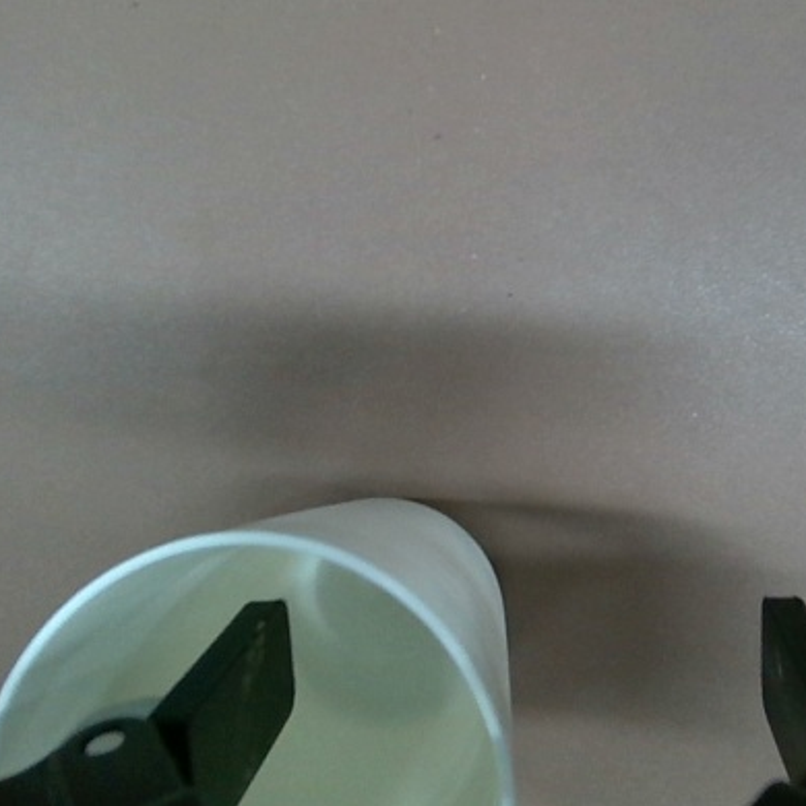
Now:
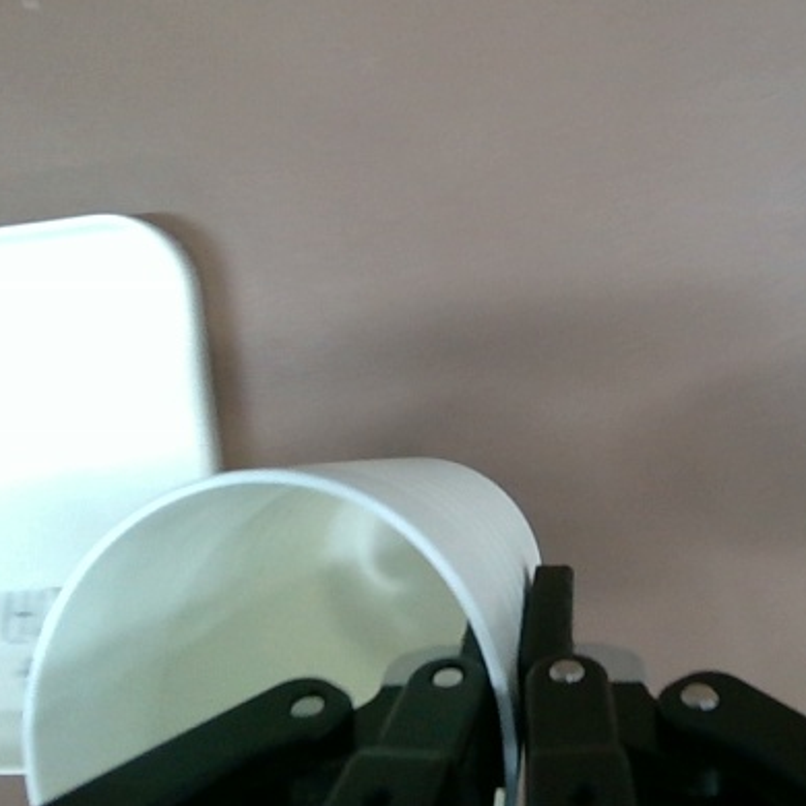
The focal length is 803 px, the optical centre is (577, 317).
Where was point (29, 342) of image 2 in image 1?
out of view
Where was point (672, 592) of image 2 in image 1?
out of view
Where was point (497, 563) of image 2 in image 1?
moved
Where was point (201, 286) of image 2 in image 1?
out of view
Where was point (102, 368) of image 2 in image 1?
out of view
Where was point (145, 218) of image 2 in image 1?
out of view
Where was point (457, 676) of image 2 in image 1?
on the gripper
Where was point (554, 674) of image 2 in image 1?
on the gripper
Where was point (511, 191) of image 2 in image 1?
out of view
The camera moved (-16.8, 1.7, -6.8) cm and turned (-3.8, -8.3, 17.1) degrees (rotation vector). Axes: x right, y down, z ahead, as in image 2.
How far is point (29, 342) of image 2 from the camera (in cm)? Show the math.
In image 1: out of view, so can't triangulate
Depth by eye ≈ 32.1 cm
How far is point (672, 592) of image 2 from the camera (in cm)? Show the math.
In image 1: out of view, so can't triangulate
Depth by eye ≈ 29.1 cm
